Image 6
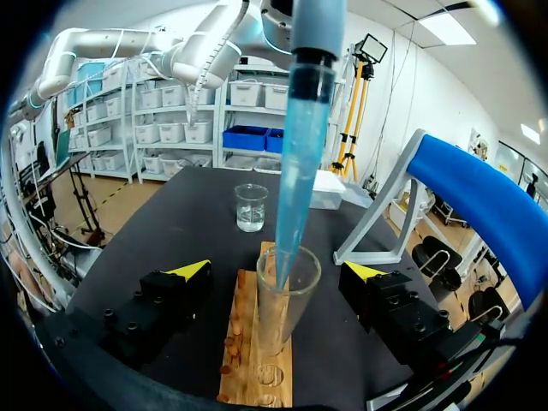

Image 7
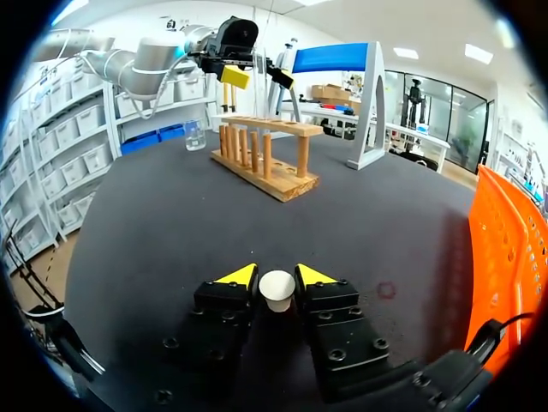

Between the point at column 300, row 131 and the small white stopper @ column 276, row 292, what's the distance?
0.17 m

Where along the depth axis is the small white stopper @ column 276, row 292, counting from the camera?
0.08 m

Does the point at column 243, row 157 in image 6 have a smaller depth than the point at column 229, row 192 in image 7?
no

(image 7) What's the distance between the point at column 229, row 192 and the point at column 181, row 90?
1.75 m

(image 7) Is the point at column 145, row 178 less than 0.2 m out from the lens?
no

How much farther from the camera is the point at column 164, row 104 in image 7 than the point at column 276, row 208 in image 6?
0.82 m

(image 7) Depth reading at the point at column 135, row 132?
1.58 m

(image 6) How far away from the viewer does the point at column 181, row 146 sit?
1.70 m

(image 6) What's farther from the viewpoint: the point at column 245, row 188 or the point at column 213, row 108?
the point at column 213, row 108

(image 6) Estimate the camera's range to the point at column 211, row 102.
1.62 m

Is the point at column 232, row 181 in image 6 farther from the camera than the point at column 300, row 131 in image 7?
yes

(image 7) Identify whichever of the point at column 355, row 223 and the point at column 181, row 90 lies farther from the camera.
the point at column 181, row 90

